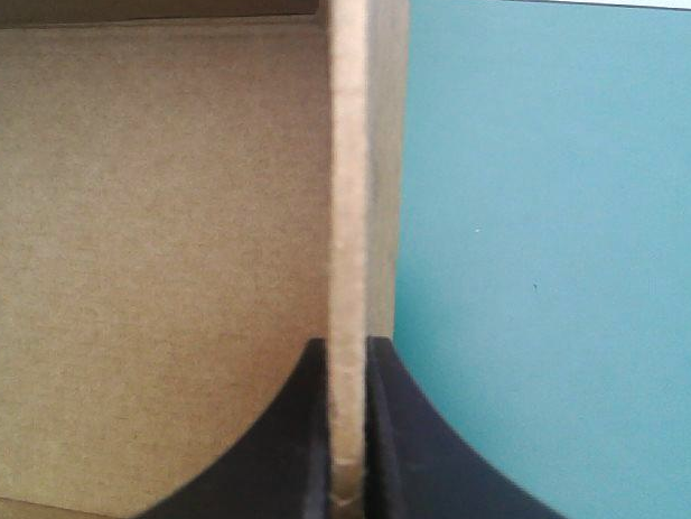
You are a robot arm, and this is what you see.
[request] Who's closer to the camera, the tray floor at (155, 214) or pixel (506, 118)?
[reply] tray floor at (155, 214)
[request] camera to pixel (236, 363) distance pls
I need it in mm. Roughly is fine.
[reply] 166
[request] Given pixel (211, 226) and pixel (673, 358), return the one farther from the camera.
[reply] pixel (673, 358)
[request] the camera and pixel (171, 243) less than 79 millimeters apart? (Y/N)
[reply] N
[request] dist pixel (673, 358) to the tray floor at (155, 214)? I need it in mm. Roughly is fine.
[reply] 312
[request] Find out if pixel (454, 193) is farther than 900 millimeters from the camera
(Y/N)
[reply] N
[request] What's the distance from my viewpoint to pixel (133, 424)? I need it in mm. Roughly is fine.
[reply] 172
